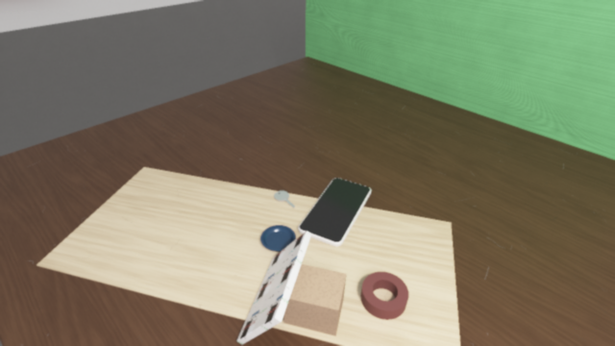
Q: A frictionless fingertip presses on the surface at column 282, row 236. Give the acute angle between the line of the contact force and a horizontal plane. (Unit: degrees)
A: about 89 deg
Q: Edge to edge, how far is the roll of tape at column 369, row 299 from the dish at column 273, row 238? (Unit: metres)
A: about 0.119 m
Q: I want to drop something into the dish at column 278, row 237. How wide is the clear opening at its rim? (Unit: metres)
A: about 0.047 m
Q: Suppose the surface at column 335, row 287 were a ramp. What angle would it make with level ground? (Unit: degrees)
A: about 0 deg
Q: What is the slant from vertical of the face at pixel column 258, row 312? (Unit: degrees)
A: about 36 deg
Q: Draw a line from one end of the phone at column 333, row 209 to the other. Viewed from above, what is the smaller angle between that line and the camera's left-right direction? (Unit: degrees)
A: about 63 deg
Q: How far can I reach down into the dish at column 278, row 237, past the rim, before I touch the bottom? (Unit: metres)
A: about 0.006 m
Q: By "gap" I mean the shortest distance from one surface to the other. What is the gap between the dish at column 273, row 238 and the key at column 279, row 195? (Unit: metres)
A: about 0.051 m
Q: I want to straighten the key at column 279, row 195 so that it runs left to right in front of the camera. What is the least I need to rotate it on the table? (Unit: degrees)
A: about 52 deg
